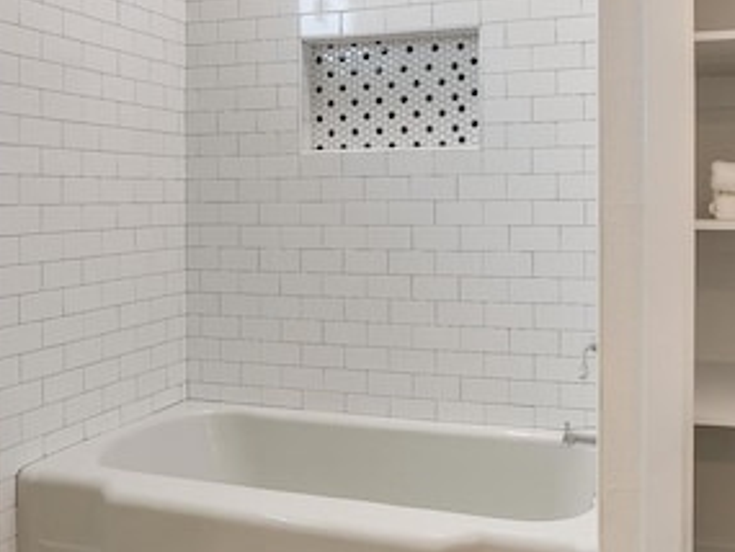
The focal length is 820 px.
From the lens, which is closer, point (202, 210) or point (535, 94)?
point (535, 94)

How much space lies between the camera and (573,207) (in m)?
2.74

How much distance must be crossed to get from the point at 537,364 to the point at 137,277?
148 centimetres

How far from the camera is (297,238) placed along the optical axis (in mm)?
3150

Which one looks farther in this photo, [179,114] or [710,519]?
[179,114]

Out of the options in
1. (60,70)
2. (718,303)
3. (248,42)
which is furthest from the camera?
(248,42)

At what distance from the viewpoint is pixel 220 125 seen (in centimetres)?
325

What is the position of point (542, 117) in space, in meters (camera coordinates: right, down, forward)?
(0.61, -0.55, 2.74)

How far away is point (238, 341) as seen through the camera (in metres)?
3.30

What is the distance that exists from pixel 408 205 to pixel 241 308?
32.0 inches

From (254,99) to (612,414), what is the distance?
6.65ft

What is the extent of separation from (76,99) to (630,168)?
1.92 metres

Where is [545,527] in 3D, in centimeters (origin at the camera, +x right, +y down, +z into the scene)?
(43, 60, 200)

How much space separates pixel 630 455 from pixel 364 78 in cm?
188

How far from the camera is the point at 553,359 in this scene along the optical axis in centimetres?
281

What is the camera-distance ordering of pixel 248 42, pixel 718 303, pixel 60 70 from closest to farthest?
pixel 718 303 < pixel 60 70 < pixel 248 42

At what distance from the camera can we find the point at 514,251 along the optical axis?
2.82 metres

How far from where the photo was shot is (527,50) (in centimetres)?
272

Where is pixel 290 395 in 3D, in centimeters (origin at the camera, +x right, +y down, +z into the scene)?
(-29, 45, 321)

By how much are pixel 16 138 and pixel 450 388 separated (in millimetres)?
1638

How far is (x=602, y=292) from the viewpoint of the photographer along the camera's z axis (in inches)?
64.2

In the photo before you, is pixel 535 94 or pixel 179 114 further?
pixel 179 114

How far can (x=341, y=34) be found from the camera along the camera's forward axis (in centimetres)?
301
